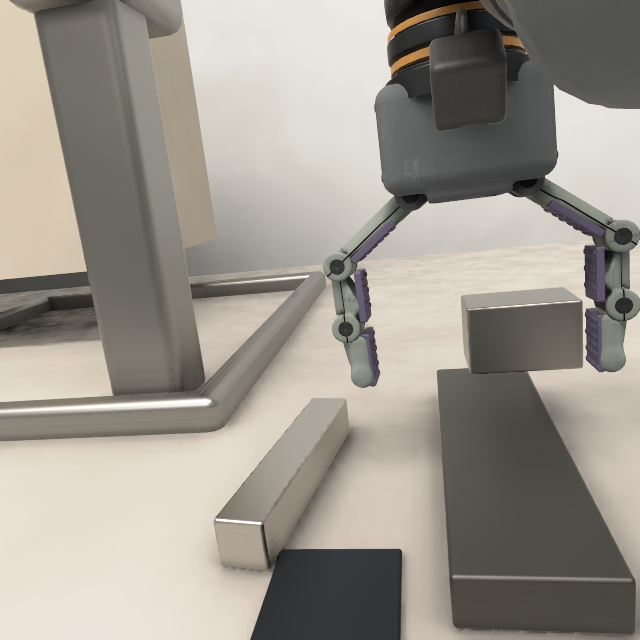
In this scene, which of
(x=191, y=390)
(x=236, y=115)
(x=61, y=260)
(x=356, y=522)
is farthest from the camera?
(x=236, y=115)

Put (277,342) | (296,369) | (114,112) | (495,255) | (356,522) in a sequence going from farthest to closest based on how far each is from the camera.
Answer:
(495,255) > (277,342) > (296,369) > (114,112) > (356,522)

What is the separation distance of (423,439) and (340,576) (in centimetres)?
13.4

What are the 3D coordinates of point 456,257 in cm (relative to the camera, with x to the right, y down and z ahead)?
(25.0, -11.4, 105.4)

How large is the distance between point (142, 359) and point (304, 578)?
0.809ft

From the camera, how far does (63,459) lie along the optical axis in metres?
0.383

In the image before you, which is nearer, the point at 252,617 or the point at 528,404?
the point at 252,617

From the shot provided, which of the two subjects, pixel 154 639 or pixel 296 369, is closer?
pixel 154 639

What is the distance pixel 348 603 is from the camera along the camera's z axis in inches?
8.59

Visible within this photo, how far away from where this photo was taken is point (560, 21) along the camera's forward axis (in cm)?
7.7

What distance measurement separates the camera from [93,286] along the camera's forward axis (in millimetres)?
424

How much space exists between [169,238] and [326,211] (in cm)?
91.3

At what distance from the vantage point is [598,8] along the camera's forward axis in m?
0.066

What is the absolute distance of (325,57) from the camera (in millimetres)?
1239

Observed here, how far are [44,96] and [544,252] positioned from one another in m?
0.791

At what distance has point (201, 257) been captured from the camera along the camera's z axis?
139.0 centimetres

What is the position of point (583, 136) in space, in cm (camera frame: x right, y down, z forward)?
(55.1, -38.4, 120.3)

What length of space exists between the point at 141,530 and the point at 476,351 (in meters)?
0.207

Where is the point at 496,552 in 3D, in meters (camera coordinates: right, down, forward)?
(0.064, 0.084, 0.208)

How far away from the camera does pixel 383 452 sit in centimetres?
34.1

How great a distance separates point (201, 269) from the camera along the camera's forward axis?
1397mm

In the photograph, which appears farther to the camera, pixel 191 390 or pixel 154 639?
pixel 191 390

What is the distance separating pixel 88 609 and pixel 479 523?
163 millimetres
